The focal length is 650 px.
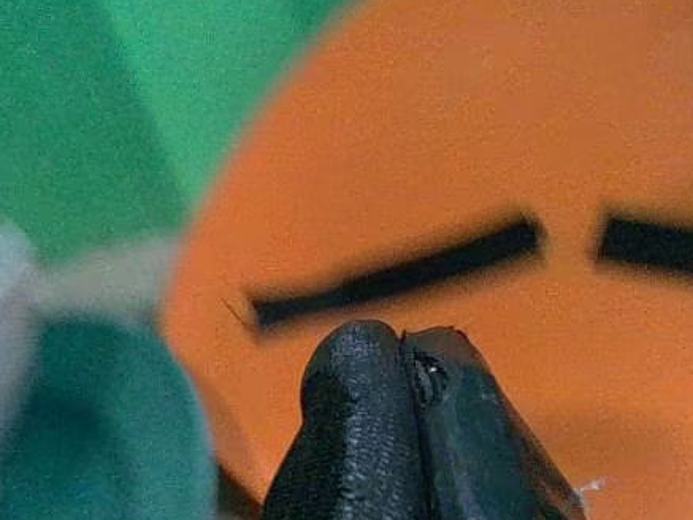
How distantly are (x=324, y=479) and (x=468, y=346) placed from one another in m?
0.027

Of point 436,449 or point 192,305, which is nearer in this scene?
point 436,449

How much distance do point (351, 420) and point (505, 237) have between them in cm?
13.1

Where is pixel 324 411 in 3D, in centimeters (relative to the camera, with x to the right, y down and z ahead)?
(-0.2, 1.7, 7.1)

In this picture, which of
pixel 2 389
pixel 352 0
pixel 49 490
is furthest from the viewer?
pixel 352 0

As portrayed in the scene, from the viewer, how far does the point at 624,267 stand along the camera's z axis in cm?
16.2

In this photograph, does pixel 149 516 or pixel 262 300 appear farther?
pixel 262 300

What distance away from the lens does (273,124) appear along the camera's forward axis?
23.1 cm

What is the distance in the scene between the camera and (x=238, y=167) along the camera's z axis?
228 mm

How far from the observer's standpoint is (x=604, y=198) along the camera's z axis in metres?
0.178

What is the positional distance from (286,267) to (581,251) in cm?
8.8

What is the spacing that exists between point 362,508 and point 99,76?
0.956ft

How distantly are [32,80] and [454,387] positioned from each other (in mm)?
298

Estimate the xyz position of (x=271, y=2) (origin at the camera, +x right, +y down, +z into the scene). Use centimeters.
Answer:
(-3.2, -11.1, 28.7)

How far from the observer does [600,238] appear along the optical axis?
0.564 feet

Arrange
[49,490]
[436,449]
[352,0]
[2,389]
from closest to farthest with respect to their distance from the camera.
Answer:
[436,449], [2,389], [49,490], [352,0]

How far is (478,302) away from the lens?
0.178 metres

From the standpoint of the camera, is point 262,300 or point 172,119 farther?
point 172,119

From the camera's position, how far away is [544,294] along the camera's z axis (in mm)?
169

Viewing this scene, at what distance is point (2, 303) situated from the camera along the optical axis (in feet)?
0.489

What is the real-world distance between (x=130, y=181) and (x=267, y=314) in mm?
166

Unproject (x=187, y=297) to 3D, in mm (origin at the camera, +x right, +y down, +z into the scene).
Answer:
(-50, 12, 203)

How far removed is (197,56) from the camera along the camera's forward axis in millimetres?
299
